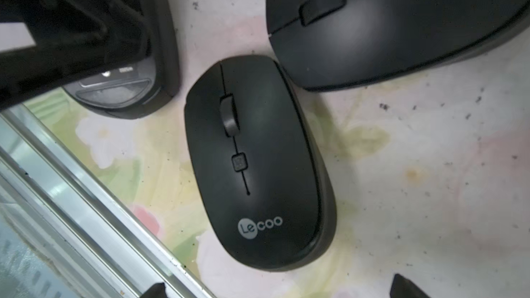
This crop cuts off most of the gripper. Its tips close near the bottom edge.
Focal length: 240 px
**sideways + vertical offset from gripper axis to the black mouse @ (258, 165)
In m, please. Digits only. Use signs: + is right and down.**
-0.009, -0.041

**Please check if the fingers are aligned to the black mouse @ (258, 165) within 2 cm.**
no

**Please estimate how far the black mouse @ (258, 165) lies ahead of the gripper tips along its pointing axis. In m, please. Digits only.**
0.025

